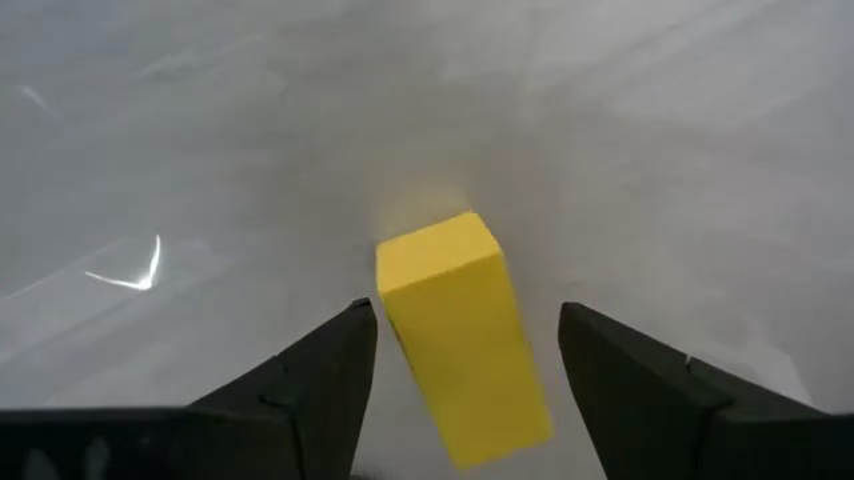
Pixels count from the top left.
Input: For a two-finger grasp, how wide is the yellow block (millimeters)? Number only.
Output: 28
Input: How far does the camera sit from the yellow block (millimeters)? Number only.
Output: 99
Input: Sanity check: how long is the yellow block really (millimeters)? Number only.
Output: 63
